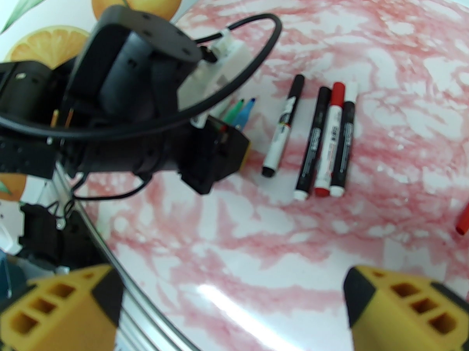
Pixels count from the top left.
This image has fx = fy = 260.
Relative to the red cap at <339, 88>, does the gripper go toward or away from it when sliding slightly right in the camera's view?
toward

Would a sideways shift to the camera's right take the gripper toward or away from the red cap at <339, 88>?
toward

